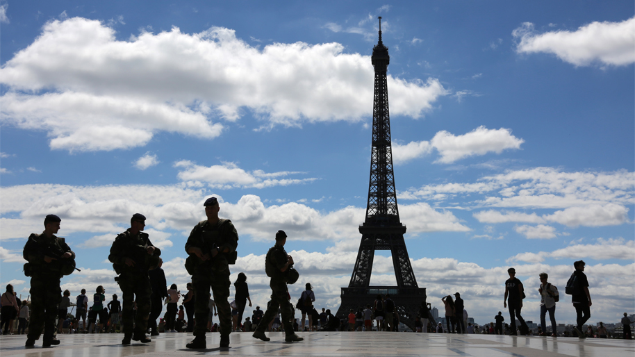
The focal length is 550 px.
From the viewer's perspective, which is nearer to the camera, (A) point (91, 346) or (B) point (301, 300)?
(A) point (91, 346)

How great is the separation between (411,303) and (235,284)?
47.1 meters

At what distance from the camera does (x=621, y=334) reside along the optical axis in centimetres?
3141

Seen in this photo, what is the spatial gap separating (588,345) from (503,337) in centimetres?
518

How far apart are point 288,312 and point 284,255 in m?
1.06

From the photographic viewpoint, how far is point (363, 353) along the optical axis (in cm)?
670

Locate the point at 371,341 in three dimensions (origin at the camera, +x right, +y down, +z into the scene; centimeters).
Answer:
(103, 311, 1048)

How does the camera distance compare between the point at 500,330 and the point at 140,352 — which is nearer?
the point at 140,352

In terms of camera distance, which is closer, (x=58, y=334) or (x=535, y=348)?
(x=535, y=348)

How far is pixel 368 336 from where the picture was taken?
13469 millimetres

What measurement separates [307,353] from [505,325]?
27.9 m

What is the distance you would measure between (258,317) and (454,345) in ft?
52.1

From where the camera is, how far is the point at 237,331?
19594 millimetres

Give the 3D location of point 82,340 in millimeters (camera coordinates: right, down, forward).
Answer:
(-4680, 3228, 10914)

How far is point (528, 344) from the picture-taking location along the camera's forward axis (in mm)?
9867

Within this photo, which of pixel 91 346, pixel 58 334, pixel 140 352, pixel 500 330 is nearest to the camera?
pixel 140 352

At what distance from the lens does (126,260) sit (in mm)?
8445

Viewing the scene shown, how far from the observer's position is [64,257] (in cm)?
904

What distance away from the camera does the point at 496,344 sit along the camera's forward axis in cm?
1013

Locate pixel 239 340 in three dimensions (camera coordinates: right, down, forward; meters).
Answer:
(-1.49, 3.09, 10.43)

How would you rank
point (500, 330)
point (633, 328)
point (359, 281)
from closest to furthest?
point (500, 330)
point (633, 328)
point (359, 281)

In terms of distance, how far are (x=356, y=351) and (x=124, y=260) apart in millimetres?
3884

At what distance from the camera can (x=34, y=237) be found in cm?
898
